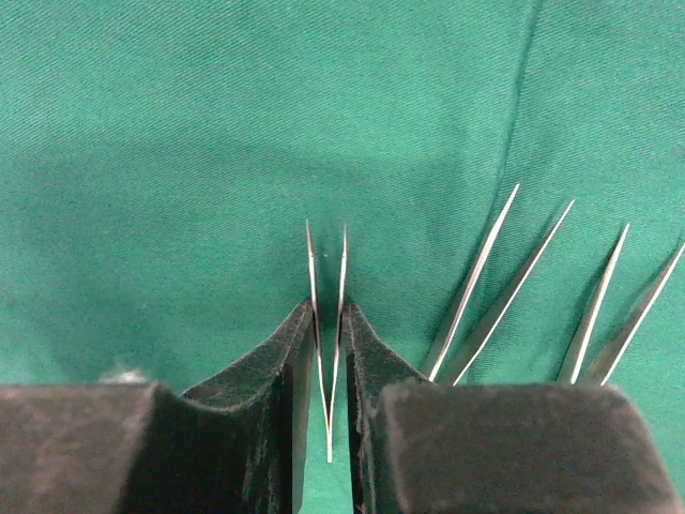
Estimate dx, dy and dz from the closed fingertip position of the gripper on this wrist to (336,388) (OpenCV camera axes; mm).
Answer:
(2, 31, 17)

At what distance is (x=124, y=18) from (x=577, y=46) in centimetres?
11.5

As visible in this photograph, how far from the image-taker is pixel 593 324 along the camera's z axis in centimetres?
13.4

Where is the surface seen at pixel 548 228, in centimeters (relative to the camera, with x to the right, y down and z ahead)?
(6.0, -0.9, 12.3)

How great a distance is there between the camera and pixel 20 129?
0.128 meters

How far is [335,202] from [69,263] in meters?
0.102

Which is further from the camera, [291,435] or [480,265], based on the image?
[480,265]

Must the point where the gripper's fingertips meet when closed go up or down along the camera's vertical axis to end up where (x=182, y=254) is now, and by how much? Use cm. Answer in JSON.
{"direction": "up", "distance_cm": 2.1}

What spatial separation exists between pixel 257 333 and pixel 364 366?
0.077m

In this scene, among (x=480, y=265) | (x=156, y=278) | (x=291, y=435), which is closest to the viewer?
(x=291, y=435)

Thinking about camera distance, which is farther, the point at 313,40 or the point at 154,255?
the point at 154,255

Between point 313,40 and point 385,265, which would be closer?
point 313,40

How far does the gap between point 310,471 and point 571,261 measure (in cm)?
14.6

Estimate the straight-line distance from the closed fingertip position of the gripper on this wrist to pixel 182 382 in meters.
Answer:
0.075

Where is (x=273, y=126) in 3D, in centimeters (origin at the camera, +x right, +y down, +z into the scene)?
(-2.1, -3.8, 11.8)

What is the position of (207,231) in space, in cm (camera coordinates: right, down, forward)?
(-4.6, -0.9, 13.8)

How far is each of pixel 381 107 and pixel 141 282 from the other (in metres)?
0.104

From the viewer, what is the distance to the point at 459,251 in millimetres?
130

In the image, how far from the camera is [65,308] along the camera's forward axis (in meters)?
0.162

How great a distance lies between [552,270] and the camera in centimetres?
13.0

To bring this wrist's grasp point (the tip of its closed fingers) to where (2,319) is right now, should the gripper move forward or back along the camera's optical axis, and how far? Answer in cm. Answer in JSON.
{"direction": "forward", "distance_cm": 2.0}

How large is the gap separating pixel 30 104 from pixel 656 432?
242 millimetres

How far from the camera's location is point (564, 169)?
0.115 meters

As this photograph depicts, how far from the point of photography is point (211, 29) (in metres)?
0.108

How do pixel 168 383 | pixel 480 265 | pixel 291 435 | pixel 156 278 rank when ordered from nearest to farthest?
1. pixel 291 435
2. pixel 480 265
3. pixel 156 278
4. pixel 168 383

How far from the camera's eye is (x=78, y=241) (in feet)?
0.477

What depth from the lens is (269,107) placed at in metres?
0.116
